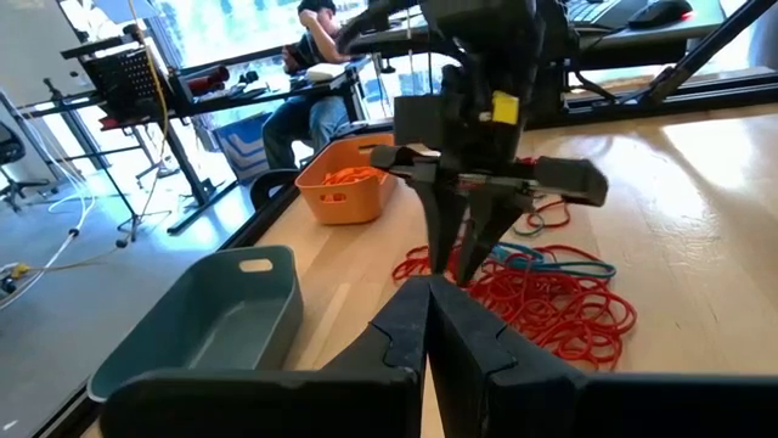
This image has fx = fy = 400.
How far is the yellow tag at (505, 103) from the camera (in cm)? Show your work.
Physical size ≈ 1.8 cm
Edge pixels: (504, 122), (506, 93)
Apparent size = √((506 - 504)² + (122 - 93)²) = 29 px
Distance = focal length × physical size / apparent size = 400 × 1.8 / 29 = 24.8 cm
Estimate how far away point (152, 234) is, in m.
2.586
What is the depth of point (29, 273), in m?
2.502
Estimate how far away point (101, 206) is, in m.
3.266
